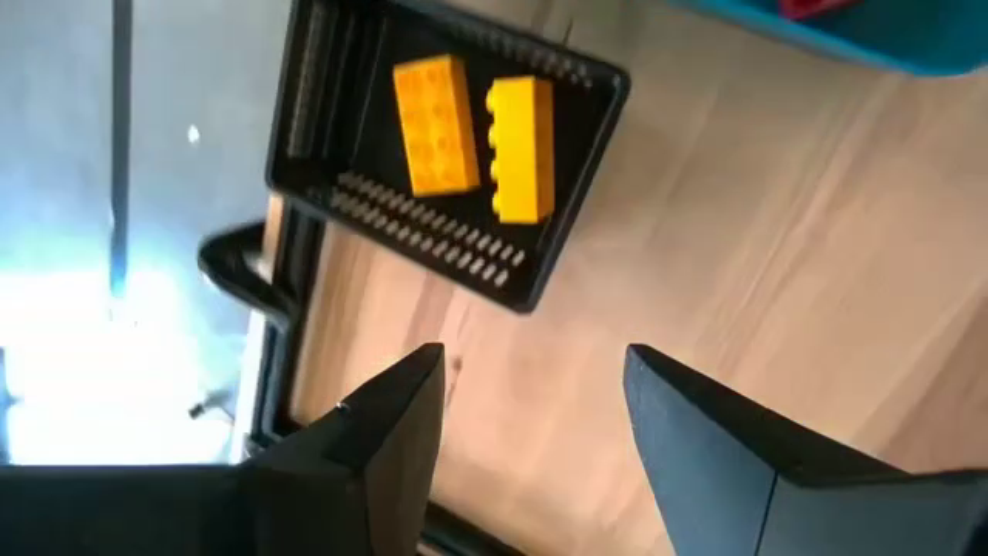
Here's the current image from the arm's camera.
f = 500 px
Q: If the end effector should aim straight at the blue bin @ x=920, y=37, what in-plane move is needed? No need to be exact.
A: Right 6 inches, then up 3 inches.
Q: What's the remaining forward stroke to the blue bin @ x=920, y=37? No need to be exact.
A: 5 inches.
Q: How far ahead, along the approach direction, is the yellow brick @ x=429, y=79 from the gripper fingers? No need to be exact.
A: 6 inches.
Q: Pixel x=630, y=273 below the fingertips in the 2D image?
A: No.
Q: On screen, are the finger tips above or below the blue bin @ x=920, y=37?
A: Below.
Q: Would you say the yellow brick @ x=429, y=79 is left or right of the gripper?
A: Left.
